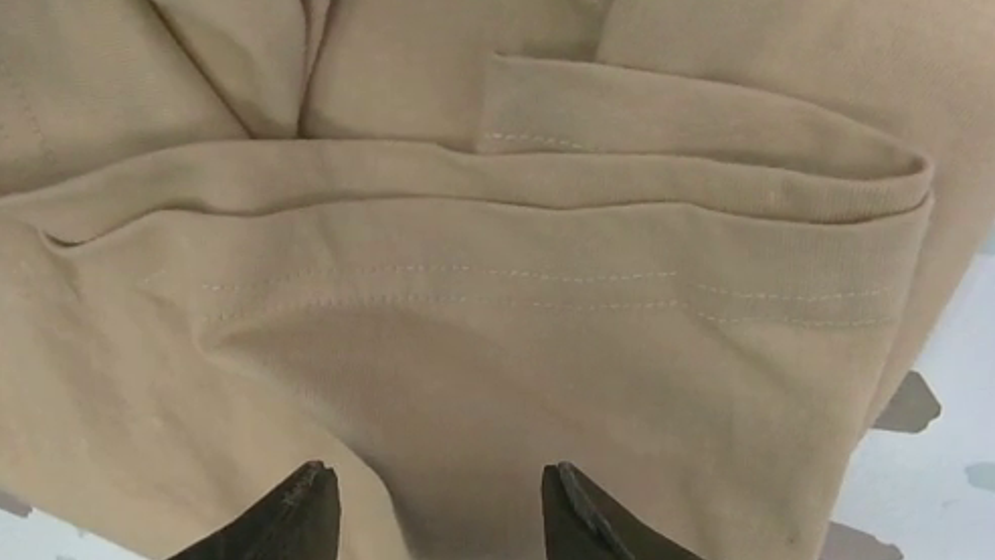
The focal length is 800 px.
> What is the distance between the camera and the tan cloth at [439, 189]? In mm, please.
161 mm
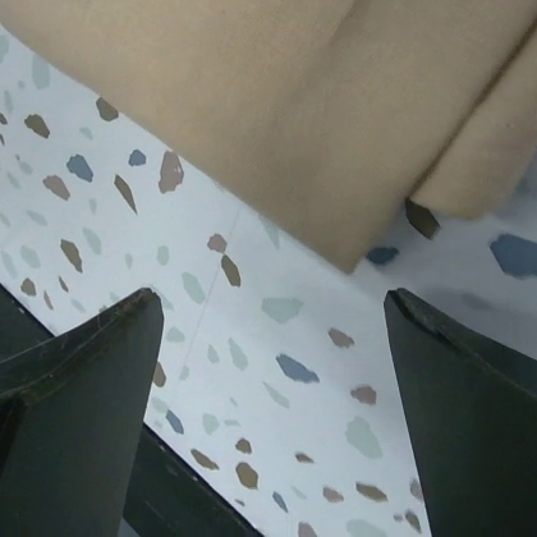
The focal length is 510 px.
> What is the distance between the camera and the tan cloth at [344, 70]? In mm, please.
113 mm
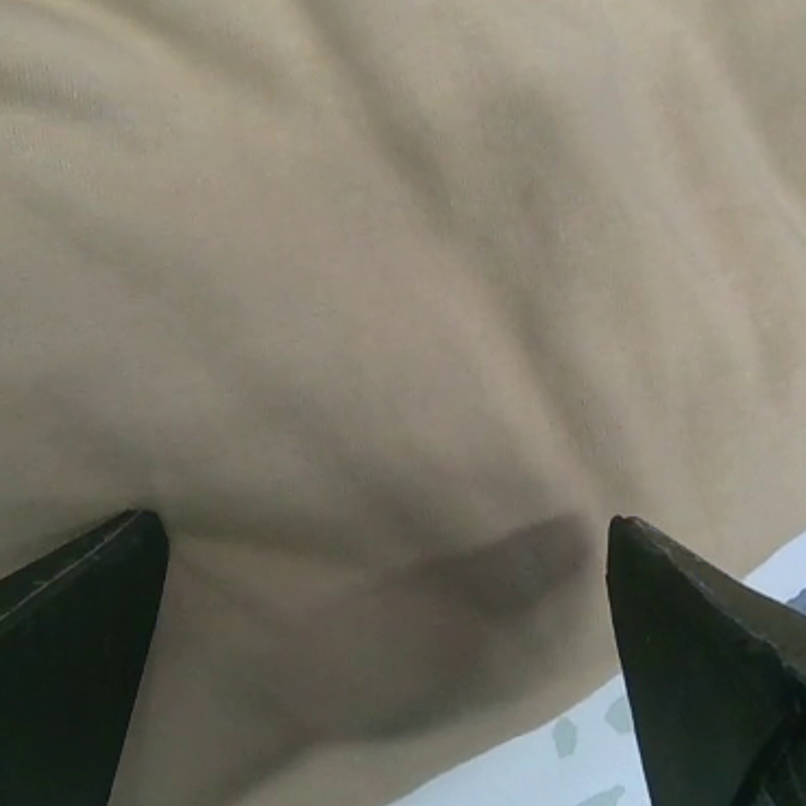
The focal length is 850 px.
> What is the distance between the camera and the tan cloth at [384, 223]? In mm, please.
151 mm
